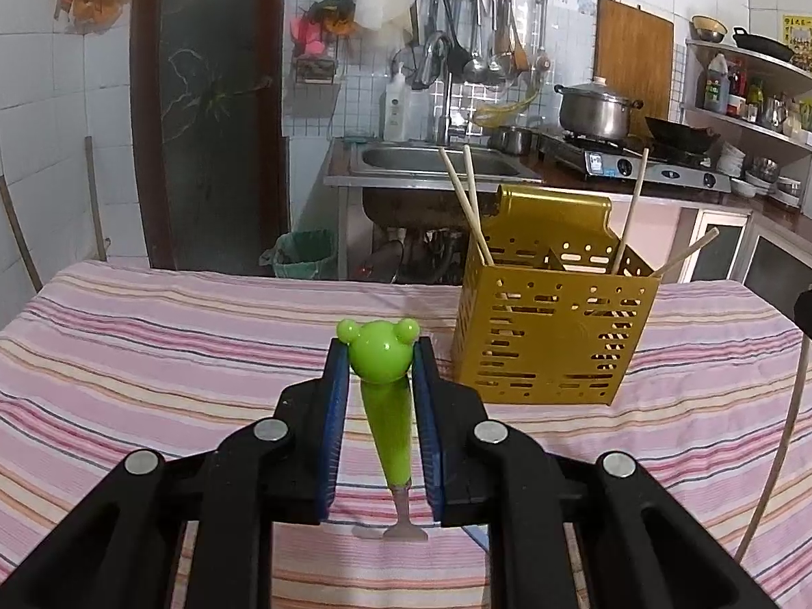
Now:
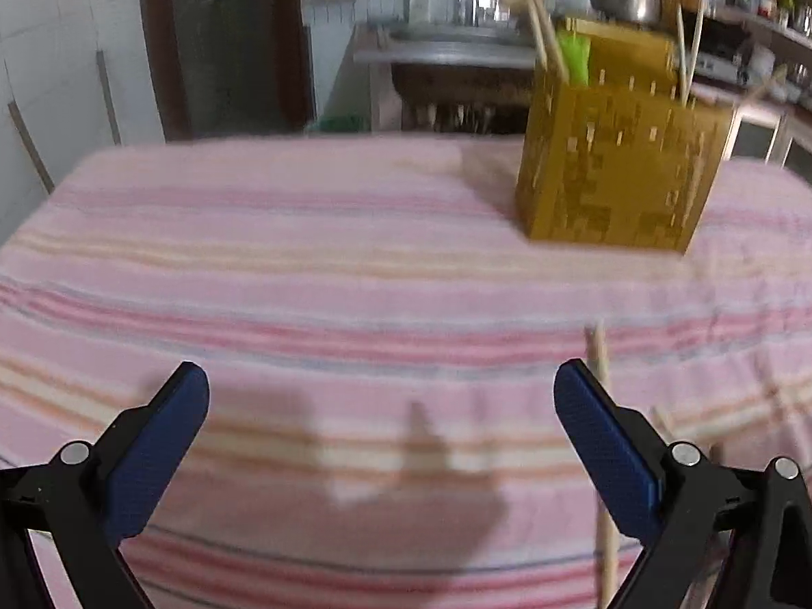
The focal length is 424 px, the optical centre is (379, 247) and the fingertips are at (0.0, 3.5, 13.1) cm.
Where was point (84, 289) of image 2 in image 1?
[56, 410]
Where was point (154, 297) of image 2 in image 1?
[117, 428]
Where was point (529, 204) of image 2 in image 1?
[458, 366]
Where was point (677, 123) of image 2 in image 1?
[601, 295]
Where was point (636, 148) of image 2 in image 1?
[558, 320]
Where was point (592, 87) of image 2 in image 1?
[514, 268]
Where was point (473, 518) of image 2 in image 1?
out of view
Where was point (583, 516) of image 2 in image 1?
out of view
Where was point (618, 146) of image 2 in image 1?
[540, 321]
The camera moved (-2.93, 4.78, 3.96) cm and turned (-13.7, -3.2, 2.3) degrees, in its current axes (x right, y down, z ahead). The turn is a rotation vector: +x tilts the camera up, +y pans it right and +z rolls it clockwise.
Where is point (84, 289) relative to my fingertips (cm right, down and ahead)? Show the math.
In image 1: (56, 410)
Lens distortion: too large to triangulate
Estimated depth ≈ 25.7 cm
Right of the camera ≈ -21.8 cm
Down from the camera ≈ 3.1 cm
From the fingertips = (right, down, depth) − fingertips = (-21.8, 3.1, 25.7) − (0.0, 3.5, 13.1) = (-21.8, -0.4, 12.6) cm
Would the fingertips close on that exact spot? no
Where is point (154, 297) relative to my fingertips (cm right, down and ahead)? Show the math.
In image 1: (117, 428)
Lens distortion: too large to triangulate
Estimated depth ≈ 25.8 cm
Right of the camera ≈ -15.3 cm
Down from the camera ≈ 3.4 cm
From the fingertips = (right, down, depth) − fingertips = (-15.3, 3.4, 25.8) − (0.0, 3.5, 13.1) = (-15.3, -0.1, 12.7) cm
Would the fingertips close on that exact spot? no
